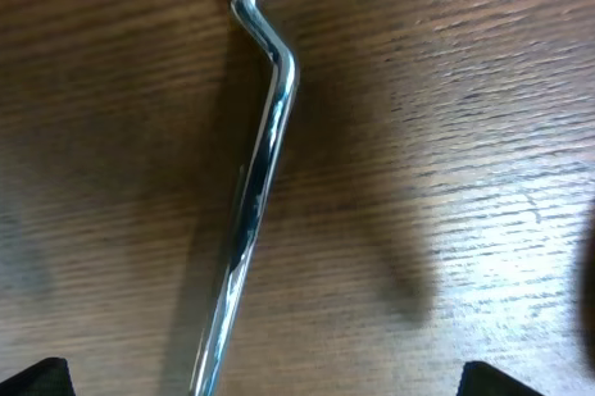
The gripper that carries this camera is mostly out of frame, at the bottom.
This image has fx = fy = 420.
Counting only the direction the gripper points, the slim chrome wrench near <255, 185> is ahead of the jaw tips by 1.8 centimetres.
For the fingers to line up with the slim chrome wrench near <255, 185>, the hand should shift 0.2 centimetres to the left.
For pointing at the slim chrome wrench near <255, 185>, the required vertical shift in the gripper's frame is up.
